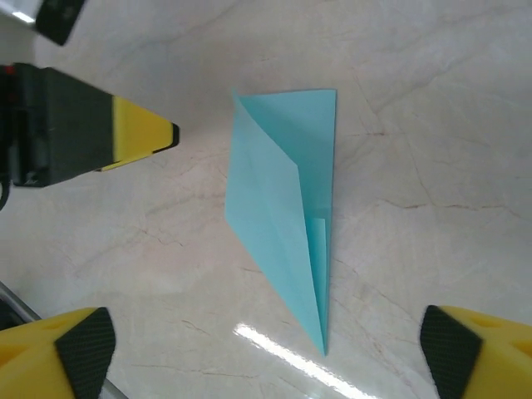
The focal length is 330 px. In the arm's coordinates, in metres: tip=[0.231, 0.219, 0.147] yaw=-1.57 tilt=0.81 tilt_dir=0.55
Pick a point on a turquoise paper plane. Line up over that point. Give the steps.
Turquoise paper plane: pixel (281, 162)
Spot straight below the gripper: (370, 293)
Error right in the picture: about -0.054 m
Error up in the picture: about 0.093 m
Picture right, in the arm's axes = (cos(yaw), sin(yaw)) = (cos(-1.57), sin(-1.57)) = (0.001, -1.000)
Picture up, in the arm's axes = (-sin(yaw), cos(yaw)) = (1.000, 0.001)
Move = error right * picture right + error up * picture up = -0.054 * (0.001, -1.000) + 0.093 * (1.000, 0.001) = (0.093, 0.054) m
Target = tip + move = (0.231, 0.219) + (0.093, 0.054) = (0.324, 0.273) m
Length of the move = sqrt(0.093^2 + 0.054^2) = 0.108 m
Lined up already (within 0.02 m)? 0.108 >= 0.02, so no
